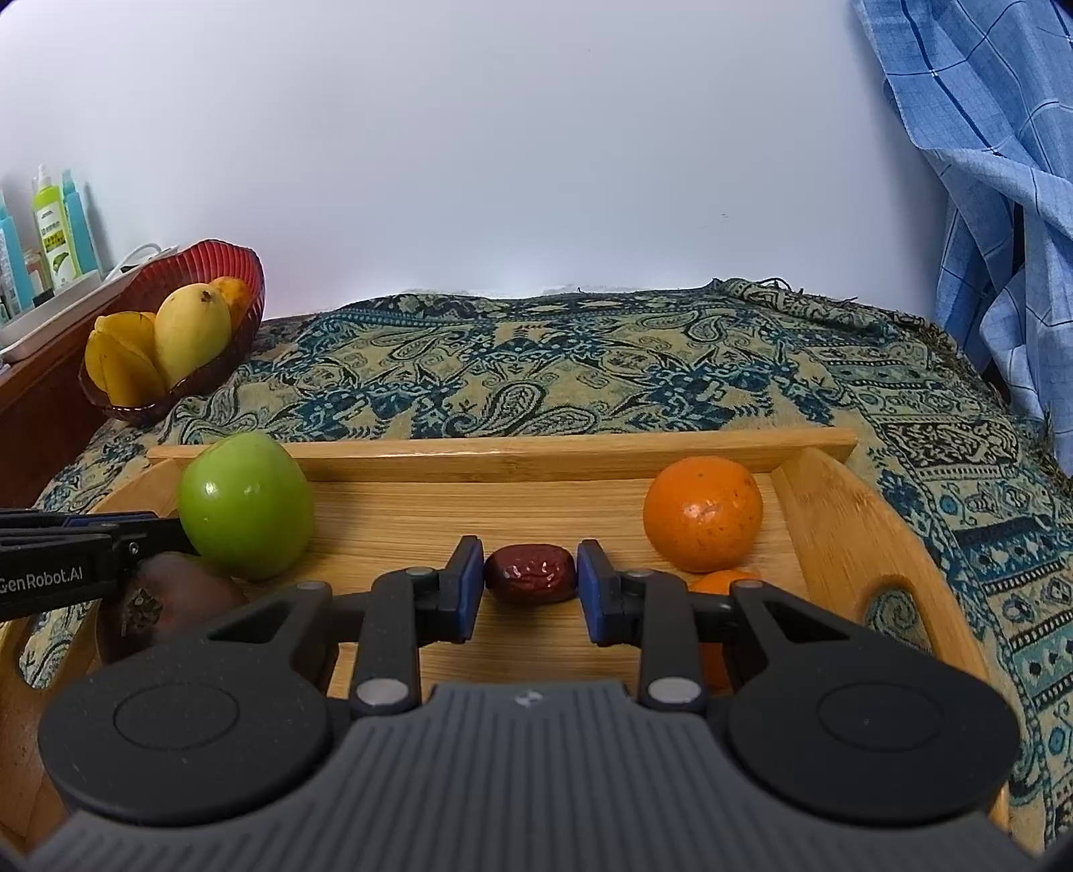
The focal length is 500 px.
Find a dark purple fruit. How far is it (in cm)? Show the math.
Pixel: (520, 573)
Edges: (530, 545), (530, 604)
Span in pixels = 604 - 545 = 59 px
Physical span ≈ 1.7 cm
Distance from the camera = focal length × physical span / span in pixels = 500 × 1.7 / 59 = 14.4 cm
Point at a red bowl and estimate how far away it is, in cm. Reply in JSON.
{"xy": [214, 258], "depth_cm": 43.7}
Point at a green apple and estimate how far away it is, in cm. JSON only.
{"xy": [243, 495], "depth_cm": 16.2}
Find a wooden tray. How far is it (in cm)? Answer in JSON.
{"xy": [393, 504], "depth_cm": 21.5}
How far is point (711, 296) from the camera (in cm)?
44.2
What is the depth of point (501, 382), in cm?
31.6
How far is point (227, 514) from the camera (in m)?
0.159
